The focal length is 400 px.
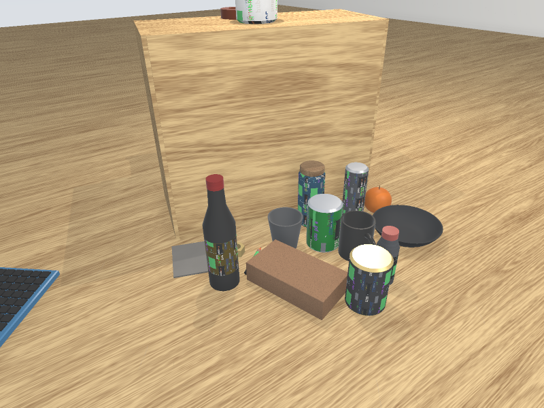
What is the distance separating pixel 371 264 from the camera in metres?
0.666

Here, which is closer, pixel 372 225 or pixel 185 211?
pixel 372 225

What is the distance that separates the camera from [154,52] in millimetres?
704

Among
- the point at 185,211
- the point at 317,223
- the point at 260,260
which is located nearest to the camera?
the point at 260,260

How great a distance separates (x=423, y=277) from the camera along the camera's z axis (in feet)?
2.612

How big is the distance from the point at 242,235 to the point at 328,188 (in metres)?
0.247

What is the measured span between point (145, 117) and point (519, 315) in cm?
144.2

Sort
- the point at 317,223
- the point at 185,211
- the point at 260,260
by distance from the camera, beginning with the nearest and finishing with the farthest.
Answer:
the point at 260,260, the point at 317,223, the point at 185,211

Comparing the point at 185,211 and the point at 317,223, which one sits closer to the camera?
the point at 317,223

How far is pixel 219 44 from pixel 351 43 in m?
0.277

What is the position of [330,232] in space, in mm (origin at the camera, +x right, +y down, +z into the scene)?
(122, 61, 837)

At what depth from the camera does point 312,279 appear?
729 mm

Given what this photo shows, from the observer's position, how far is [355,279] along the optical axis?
0.681 metres

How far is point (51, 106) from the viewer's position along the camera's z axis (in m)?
1.774

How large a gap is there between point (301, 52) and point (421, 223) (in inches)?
18.68

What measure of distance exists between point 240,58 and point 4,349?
653 millimetres

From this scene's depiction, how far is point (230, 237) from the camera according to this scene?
716 millimetres

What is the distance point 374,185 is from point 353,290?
49.4cm

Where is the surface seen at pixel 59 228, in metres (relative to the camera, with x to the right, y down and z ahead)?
(-0.511, 0.060, 0.959)

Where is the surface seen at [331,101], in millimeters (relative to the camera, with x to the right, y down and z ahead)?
(130, -224, 873)

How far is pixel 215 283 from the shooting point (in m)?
0.765

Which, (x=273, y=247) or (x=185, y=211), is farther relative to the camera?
(x=185, y=211)

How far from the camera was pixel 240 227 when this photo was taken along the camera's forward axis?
954mm
